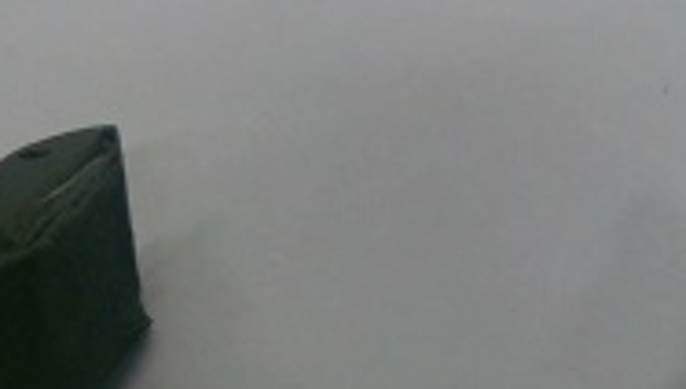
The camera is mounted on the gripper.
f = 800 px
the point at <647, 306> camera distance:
102 mm.
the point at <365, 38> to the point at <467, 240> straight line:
41 mm.
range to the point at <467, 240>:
109 mm.
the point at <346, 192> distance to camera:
114 mm.
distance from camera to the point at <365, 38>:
130 mm.
